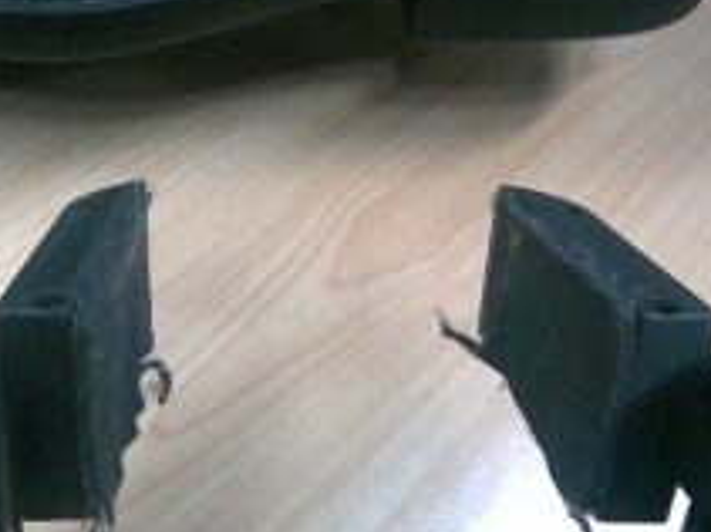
The vector from the surface at (82, 284) to the surface at (510, 348) has a length of 5.7cm.
The 3D distance between the surface at (318, 173) and the surface at (368, 345) comes to 5.4cm.
The estimated distance from the surface at (399, 335) to the surface at (497, 439) is 3.3cm.
The surface at (318, 173) is farther from the camera than the surface at (294, 479) by 4.7cm.
